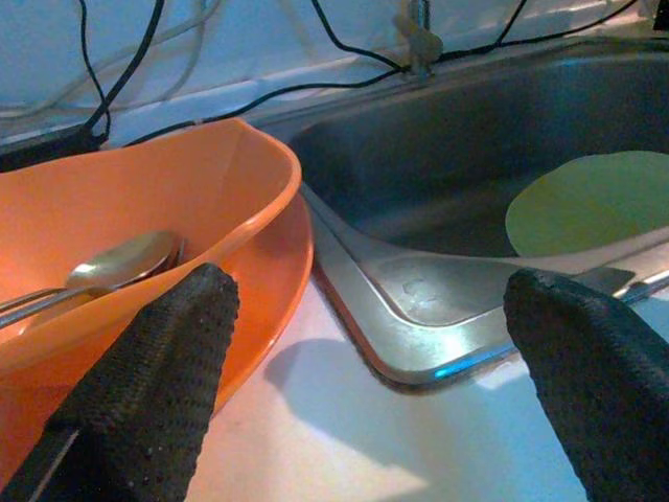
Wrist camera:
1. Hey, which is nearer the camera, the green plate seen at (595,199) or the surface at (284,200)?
The surface at (284,200).
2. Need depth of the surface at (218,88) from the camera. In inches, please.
20.2in.
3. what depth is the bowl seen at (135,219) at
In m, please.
0.234m.
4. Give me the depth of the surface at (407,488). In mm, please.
121mm.
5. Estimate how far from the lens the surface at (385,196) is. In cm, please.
54.2cm.
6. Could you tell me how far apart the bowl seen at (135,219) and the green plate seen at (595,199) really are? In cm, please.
43.6cm.
